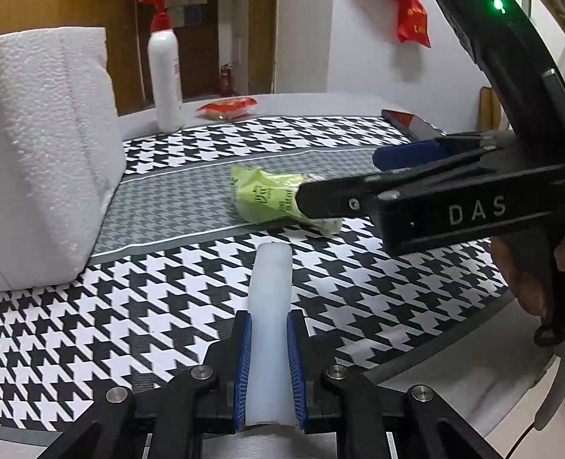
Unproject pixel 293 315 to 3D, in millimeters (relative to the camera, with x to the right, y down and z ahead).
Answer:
(5, 35, 112)

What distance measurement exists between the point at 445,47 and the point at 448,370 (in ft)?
6.297

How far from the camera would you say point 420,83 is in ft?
4.576

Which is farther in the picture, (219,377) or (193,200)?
(193,200)

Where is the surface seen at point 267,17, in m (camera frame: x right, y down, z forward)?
(-0.111, -2.037, 2.109)

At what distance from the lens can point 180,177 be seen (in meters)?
0.252

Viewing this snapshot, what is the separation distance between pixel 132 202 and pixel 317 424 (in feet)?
0.742

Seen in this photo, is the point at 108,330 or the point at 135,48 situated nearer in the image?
the point at 108,330

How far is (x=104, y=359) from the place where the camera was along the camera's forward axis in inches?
4.45

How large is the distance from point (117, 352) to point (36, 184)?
102 mm

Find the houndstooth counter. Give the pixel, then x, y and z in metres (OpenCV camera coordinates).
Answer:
(38, 339), at (-0.148, 0.065, 0.112)

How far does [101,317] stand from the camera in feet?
0.435

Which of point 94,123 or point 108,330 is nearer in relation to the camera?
point 108,330

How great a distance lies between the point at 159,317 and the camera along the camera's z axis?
0.138m

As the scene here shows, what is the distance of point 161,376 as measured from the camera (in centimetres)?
11.2

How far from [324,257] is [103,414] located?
0.504 feet

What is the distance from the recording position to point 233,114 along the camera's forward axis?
1.225 feet

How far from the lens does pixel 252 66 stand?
2.458 m
